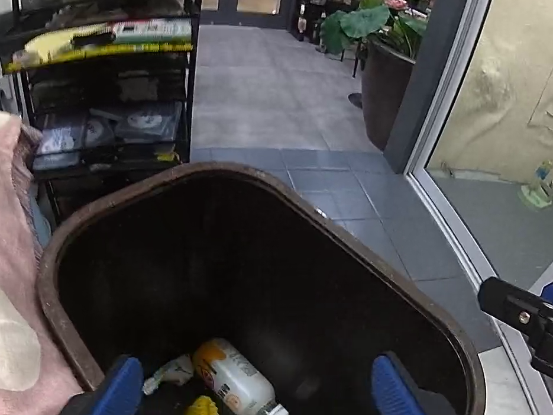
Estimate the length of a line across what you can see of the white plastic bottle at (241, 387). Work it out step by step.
True size ≈ 11.8 cm
Endpoints: (202, 345), (264, 412)
Size in pixels = √((264 − 202)² + (412 − 345)²) = 91 px
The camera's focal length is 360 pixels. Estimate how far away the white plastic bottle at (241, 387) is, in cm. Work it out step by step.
Depth = focal length × true size ÷ size in pixels = 360 × 11.8 ÷ 91 = 46.7 cm
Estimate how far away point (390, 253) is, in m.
1.216
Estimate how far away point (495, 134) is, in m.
1.370
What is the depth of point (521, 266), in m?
1.156
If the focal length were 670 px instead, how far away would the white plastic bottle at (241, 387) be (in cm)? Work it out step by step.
Depth = focal length × true size ÷ size in pixels = 670 × 11.8 ÷ 91 = 86.9 cm
